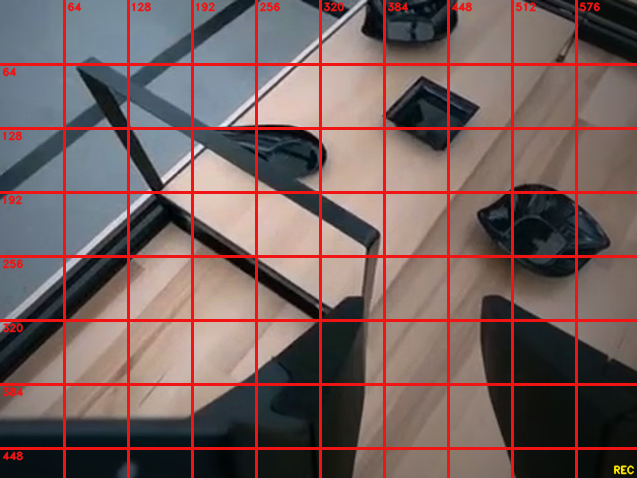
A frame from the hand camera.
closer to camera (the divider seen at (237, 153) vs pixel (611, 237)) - the divider seen at (237, 153)
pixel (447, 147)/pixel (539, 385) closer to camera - pixel (539, 385)
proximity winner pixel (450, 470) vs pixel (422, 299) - pixel (450, 470)
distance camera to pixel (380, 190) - 40.7 centimeters
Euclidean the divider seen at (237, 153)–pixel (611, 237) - 34.5 centimeters
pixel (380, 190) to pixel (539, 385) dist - 34.0 centimeters
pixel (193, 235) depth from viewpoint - 45.1 centimeters
